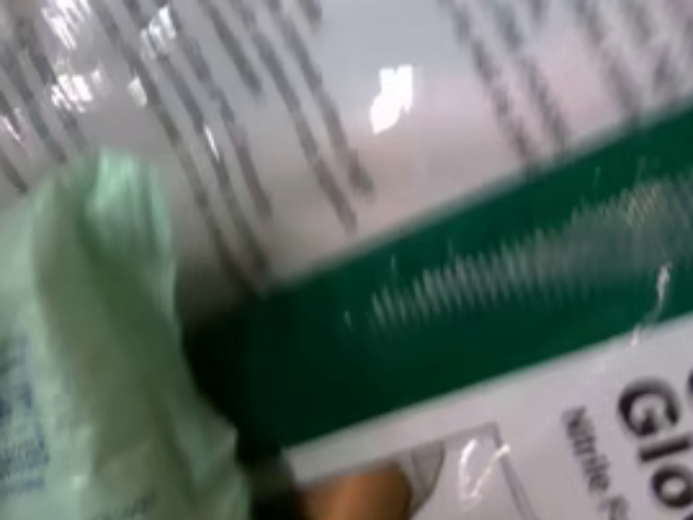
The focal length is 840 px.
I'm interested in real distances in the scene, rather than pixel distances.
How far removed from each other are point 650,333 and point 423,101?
33mm

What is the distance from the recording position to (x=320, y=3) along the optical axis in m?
0.09

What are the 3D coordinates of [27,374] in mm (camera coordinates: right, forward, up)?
(-33, 82, -12)

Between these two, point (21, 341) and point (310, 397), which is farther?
point (310, 397)

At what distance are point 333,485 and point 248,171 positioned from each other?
0.129 ft

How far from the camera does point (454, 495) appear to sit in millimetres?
97

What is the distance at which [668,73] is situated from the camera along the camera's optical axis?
0.09m

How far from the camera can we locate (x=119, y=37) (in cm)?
9.8

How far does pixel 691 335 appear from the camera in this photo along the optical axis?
0.293 feet

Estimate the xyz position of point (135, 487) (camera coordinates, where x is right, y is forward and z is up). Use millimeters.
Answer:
(-22, 83, -23)

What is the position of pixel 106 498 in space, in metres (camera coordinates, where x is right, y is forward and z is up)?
(-0.024, 0.082, -0.024)

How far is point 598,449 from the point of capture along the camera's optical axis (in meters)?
0.09

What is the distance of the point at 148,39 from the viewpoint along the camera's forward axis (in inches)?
3.82

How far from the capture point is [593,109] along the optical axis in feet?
0.29

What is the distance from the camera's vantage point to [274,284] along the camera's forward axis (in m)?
0.10

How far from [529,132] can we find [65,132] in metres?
0.06

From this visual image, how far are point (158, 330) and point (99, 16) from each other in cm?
3.9

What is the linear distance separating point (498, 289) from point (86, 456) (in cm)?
4.7
